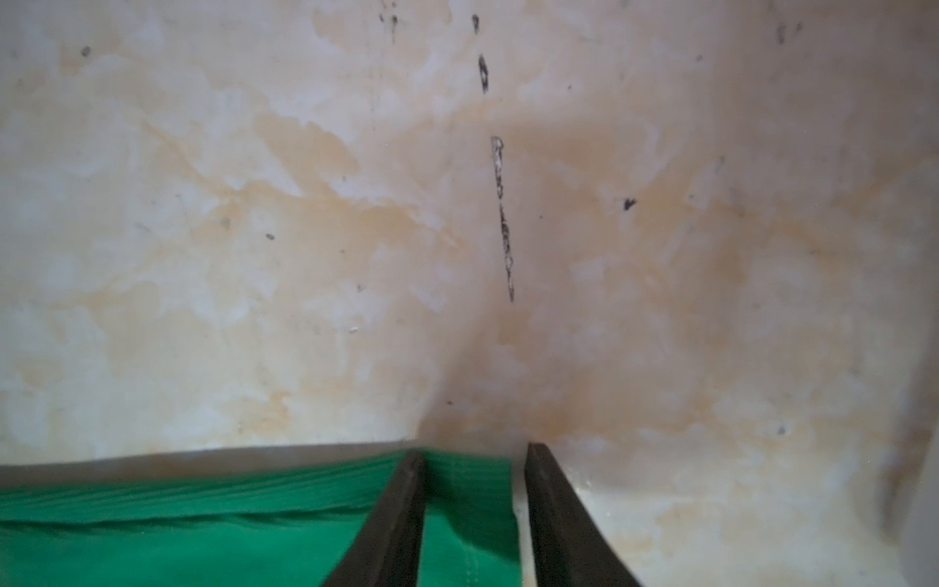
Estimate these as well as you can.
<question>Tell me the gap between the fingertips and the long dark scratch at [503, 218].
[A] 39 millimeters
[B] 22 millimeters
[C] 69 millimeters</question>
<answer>C</answer>
